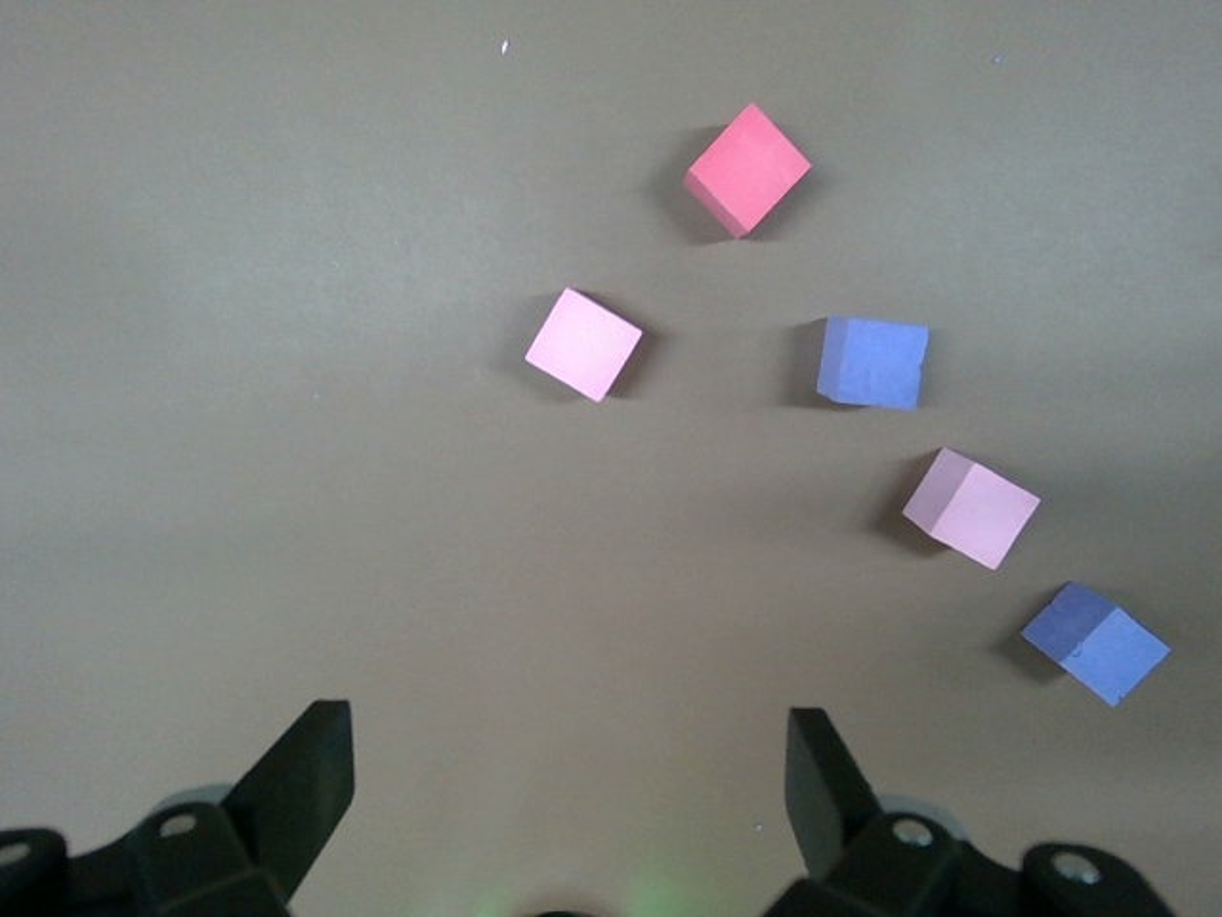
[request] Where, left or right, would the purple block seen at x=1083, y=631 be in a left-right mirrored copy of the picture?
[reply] left
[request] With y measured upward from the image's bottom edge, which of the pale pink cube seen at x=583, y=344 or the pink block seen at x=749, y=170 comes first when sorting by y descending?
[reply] the pink block
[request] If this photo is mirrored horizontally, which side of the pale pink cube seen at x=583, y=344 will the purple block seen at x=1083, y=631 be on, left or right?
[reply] left
